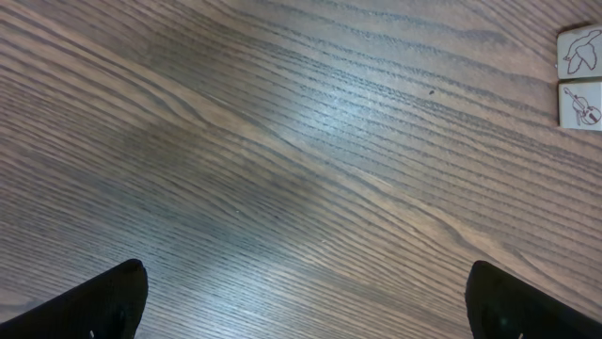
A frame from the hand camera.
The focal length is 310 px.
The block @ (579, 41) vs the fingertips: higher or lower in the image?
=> Higher
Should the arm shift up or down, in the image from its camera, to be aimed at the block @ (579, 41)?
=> Up
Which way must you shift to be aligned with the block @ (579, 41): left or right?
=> Right
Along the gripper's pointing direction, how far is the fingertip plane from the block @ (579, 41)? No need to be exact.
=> Approximately 13 cm
